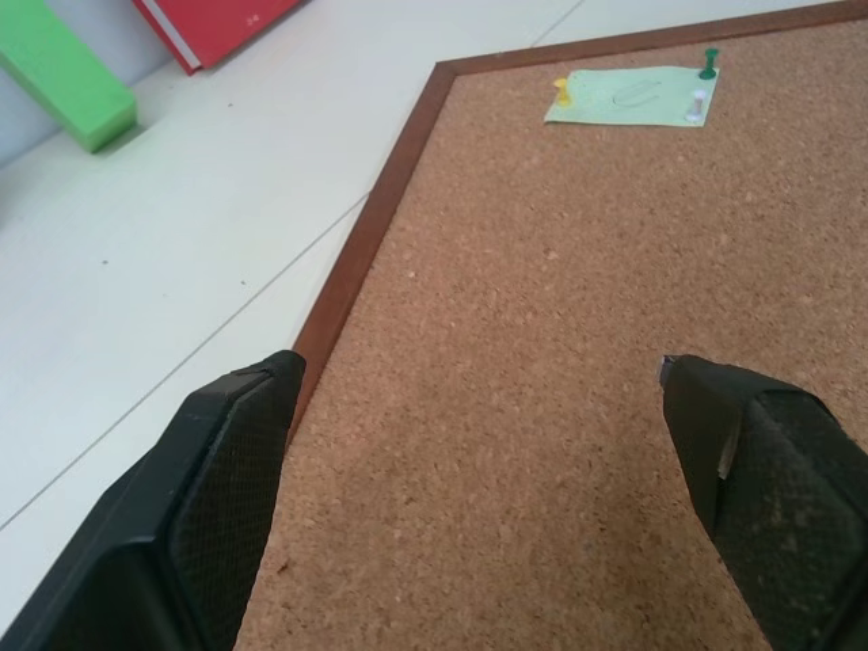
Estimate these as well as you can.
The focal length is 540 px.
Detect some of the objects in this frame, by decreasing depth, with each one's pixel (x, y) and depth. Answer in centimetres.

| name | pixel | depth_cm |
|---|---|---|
| green block | [38, 50] | 40.6 |
| green paper note | [658, 95] | 26.1 |
| green push pin | [708, 72] | 25.8 |
| white push pin | [695, 114] | 24.4 |
| cork board | [482, 455] | 16.7 |

